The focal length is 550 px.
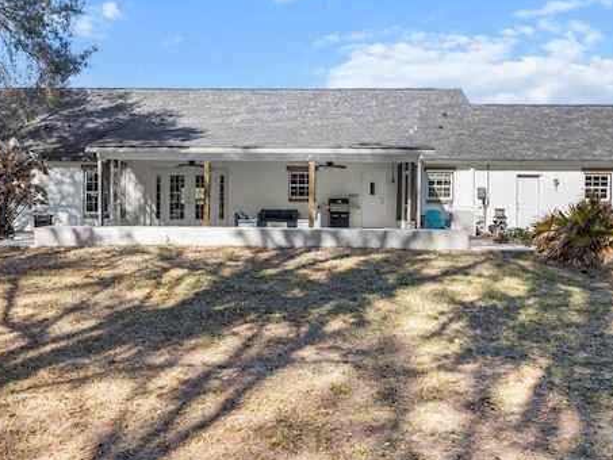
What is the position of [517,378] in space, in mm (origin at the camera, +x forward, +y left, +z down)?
(6214, -2336, 1639)

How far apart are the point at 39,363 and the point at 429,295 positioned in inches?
243

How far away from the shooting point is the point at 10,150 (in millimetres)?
14558

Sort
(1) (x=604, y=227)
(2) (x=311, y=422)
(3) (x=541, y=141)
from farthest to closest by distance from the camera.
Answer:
(3) (x=541, y=141) > (1) (x=604, y=227) > (2) (x=311, y=422)

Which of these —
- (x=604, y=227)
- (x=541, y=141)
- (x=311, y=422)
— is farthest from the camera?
(x=541, y=141)

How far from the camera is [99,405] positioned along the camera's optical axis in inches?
210

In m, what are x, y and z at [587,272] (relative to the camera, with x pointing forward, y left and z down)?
(11.61, -5.83, 0.88)

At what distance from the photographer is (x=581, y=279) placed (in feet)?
36.2

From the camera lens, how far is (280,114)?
1943cm

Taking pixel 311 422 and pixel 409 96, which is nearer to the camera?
pixel 311 422

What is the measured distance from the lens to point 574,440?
187 inches

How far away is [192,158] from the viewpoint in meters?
15.5

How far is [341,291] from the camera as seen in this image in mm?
9774

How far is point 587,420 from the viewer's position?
17.0 ft

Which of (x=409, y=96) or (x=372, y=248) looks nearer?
(x=372, y=248)

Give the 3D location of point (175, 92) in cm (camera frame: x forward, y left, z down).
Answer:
(2196, 536, -561)

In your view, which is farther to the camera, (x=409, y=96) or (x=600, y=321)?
(x=409, y=96)

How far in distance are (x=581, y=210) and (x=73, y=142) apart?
53.4 ft

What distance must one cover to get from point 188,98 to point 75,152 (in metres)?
5.01

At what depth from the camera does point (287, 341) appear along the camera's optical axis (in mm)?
7323

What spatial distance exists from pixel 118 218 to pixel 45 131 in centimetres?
586

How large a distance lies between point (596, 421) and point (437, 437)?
158 centimetres

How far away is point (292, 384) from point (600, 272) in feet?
27.8
